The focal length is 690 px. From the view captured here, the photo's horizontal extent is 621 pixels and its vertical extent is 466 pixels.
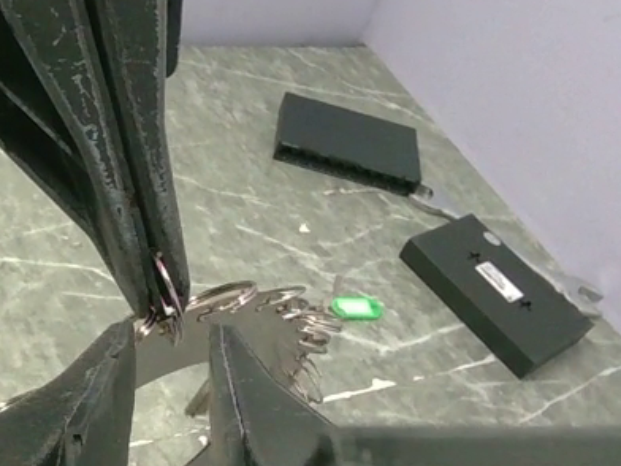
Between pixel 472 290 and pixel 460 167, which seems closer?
pixel 472 290

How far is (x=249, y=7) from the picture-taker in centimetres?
89.8

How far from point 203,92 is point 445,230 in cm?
31.3

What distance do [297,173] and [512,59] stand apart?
28.3cm

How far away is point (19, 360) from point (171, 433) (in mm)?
124

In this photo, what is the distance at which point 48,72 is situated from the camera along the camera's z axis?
138 millimetres

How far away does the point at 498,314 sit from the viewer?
2.135ft

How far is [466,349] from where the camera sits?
639mm

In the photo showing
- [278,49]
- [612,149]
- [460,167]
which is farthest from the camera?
[278,49]

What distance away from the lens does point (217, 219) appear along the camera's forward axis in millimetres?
652

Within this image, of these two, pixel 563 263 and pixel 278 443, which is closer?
pixel 278 443

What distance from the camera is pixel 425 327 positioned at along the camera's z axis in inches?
25.25

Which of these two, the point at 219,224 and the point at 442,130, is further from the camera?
the point at 442,130

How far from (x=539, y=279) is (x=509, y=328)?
8.7 centimetres

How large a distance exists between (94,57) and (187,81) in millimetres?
681

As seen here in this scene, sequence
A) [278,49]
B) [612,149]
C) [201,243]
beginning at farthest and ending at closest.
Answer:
[278,49] → [612,149] → [201,243]

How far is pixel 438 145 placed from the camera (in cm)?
87.0

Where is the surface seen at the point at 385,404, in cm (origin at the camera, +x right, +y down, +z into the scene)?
(5.8, 13.8, 56.5)

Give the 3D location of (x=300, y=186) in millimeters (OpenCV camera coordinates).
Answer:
(-13, -48, 727)

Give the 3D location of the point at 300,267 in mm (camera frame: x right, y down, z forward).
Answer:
(-12, 32, 644)

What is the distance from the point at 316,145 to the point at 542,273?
27.0 cm

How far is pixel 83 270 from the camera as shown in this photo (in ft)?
1.816

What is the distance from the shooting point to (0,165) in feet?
1.994
